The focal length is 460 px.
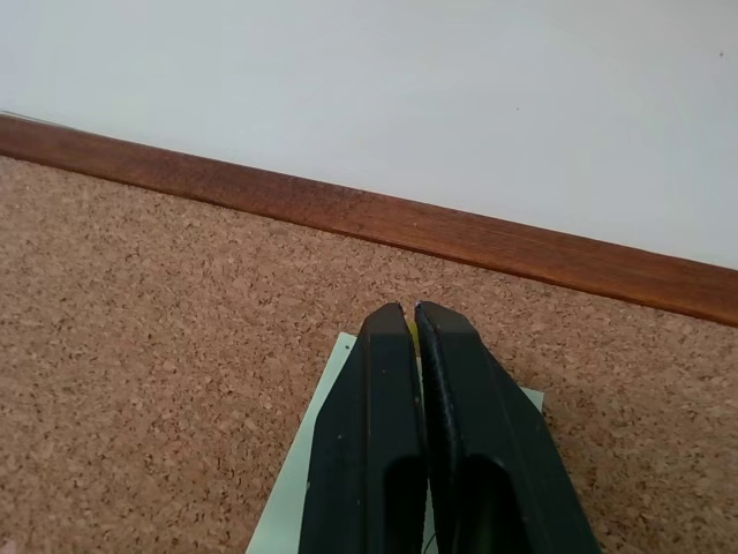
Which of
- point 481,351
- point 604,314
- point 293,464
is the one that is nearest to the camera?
point 481,351

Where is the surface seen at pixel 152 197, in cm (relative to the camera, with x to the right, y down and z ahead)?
(-6.8, -2.6, 14.6)

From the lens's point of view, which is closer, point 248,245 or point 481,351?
point 481,351

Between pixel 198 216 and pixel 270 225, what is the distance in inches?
0.92

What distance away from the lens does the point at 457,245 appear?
0.132 metres

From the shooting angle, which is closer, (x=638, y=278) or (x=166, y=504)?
(x=166, y=504)

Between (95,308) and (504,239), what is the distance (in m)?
0.116

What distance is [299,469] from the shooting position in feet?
0.318

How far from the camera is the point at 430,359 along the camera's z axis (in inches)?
3.03

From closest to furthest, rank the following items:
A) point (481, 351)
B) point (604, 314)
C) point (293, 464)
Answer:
point (481, 351) → point (293, 464) → point (604, 314)

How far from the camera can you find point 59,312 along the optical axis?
0.396 ft

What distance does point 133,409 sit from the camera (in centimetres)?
10.5

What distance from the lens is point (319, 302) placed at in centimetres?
12.2

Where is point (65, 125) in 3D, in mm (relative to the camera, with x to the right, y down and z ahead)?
(-120, -62, 180)

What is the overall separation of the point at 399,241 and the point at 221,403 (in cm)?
6.5

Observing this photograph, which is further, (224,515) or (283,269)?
(283,269)

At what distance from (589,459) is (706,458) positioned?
26 millimetres

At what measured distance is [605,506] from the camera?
9.3 centimetres

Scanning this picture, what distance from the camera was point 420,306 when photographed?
0.321 feet

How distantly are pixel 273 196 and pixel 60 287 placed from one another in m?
0.066

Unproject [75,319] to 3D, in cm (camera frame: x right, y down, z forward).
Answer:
(-7.6, 1.1, 11.9)

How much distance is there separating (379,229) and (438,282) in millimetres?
24

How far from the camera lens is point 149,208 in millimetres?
144
